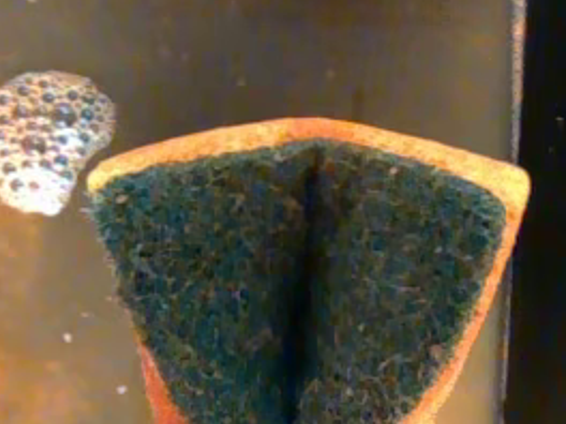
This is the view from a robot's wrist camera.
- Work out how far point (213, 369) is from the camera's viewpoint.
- The camera sees point (213, 369) at a depth of 8.2 centimeters.
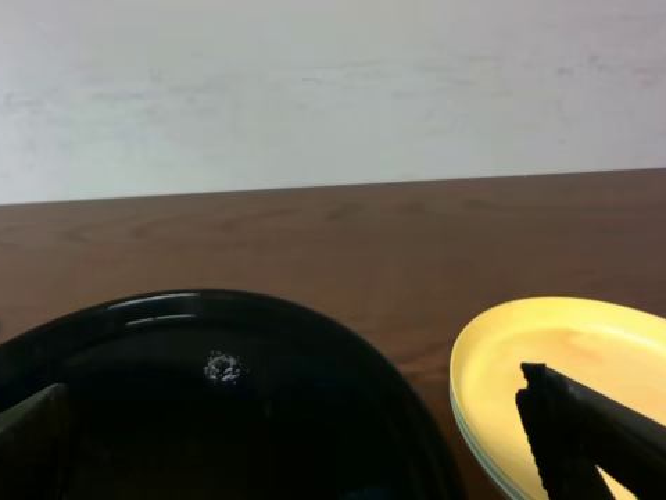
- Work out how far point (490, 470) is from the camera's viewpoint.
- The camera sees point (490, 470) at a depth of 24.0 centimeters.
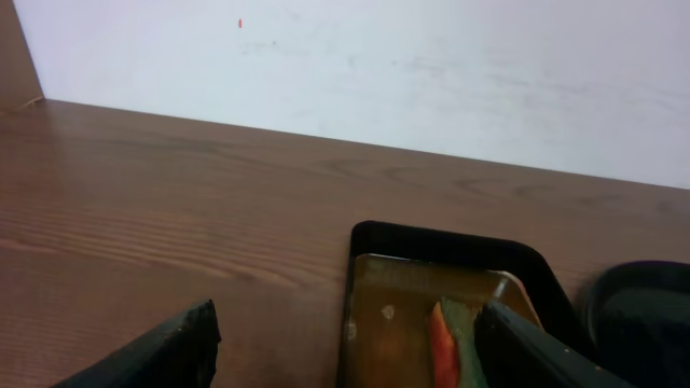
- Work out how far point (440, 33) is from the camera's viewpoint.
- The camera sees point (440, 33) at a depth of 53.0 centimeters.
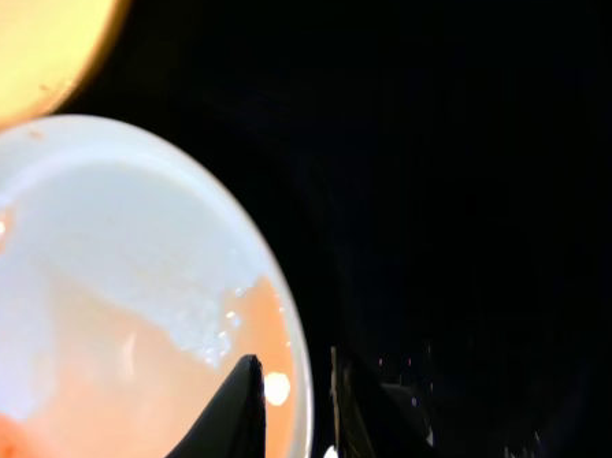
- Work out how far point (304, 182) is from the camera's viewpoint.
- The camera sees point (304, 182) at a depth of 14.7 centimeters.
